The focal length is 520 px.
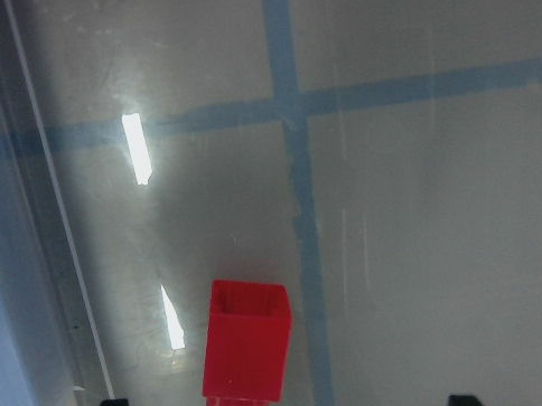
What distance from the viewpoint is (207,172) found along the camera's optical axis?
0.690 ft

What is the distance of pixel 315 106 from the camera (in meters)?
0.206

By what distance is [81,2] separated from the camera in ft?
0.616

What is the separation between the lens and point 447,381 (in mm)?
249

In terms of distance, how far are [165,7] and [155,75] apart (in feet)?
0.081

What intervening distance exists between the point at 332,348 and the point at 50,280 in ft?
0.423

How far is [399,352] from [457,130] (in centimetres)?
10.4

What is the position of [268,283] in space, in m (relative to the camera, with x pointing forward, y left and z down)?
(0.226, 0.001, 0.035)

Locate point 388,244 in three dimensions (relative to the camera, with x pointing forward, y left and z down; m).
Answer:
(0.226, -0.050, 0.018)

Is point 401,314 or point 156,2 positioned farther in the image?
point 401,314

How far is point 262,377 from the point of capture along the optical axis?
0.654 ft

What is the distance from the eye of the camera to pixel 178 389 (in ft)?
0.781

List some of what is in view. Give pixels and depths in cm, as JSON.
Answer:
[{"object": "box wall", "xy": [52, 209], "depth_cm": 20.9}]

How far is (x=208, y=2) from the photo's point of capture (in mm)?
191

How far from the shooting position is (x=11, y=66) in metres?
0.193

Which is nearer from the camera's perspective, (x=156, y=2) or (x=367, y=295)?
(x=156, y=2)

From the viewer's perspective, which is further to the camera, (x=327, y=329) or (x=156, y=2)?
(x=327, y=329)

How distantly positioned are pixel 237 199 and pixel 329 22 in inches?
3.03
